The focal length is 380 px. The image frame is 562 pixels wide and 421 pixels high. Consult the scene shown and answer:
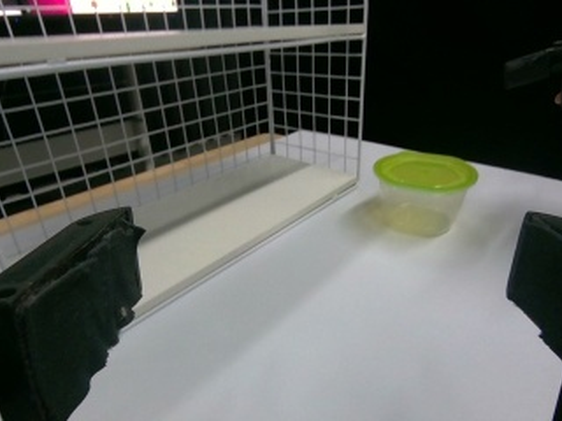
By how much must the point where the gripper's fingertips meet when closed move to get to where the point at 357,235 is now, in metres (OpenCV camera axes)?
(0.069, 0.019, 0.289)

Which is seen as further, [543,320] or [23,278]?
[543,320]

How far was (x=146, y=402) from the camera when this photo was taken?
23.5 cm

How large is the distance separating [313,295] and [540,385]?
16.5 centimetres

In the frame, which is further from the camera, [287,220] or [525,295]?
[287,220]

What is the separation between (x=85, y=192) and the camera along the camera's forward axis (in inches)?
20.60

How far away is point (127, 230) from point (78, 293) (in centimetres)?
1.8

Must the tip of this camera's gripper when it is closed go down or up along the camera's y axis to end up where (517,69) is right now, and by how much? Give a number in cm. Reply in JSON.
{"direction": "up", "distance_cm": 13.6}

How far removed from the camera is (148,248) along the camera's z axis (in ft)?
1.206

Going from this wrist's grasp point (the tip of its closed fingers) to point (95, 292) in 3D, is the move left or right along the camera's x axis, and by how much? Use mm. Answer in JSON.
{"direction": "left", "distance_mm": 44}

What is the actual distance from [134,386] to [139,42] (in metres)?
0.219

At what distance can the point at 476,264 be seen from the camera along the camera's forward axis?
350 mm

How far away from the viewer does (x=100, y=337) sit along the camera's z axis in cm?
6.9

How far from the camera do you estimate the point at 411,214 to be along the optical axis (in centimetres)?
38.0

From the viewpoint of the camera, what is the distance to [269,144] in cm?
68.3

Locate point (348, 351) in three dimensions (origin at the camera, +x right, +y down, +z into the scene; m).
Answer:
(0.047, 0.099, 0.265)

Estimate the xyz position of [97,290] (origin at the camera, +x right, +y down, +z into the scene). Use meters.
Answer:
(-0.032, 0.014, 0.067)

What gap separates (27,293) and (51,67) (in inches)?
7.96

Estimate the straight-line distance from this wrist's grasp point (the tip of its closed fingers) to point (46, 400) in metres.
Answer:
0.076

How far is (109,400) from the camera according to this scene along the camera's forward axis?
23.7cm

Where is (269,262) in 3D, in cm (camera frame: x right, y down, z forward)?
(-1.1, 4.9, 36.5)

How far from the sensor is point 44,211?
0.474 m

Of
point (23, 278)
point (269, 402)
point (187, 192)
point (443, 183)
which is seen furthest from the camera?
point (187, 192)

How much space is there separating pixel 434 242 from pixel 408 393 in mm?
187

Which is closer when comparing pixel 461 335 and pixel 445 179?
pixel 461 335

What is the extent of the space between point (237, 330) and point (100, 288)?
23.2 centimetres

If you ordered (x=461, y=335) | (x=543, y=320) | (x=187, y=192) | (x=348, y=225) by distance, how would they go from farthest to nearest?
(x=187, y=192) > (x=348, y=225) > (x=461, y=335) > (x=543, y=320)
